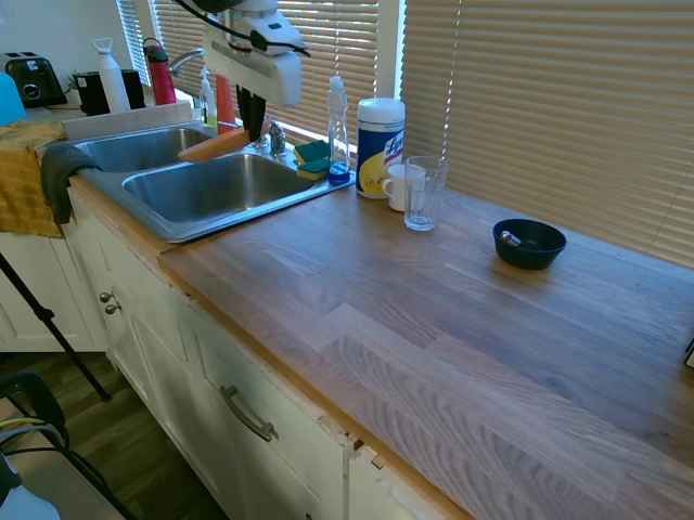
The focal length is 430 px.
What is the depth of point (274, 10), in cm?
59.5
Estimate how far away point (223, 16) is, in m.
0.596
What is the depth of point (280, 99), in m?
0.638
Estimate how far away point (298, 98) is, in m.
0.643
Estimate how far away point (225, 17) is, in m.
0.595
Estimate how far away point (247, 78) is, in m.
0.664
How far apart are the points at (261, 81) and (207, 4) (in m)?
0.145
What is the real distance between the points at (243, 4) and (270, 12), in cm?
3.8
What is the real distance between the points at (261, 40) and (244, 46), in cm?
5.0
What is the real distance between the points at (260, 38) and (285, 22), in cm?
5.3
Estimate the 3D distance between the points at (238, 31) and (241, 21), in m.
0.016
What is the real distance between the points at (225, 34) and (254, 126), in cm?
15.0
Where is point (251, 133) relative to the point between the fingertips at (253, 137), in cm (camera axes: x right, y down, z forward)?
0.0, 0.0, -1.8
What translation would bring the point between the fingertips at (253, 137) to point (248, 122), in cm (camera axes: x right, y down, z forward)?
-0.1, -1.6, -2.9
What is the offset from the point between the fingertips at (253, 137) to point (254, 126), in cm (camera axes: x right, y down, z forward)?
0.9, -0.9, -3.1
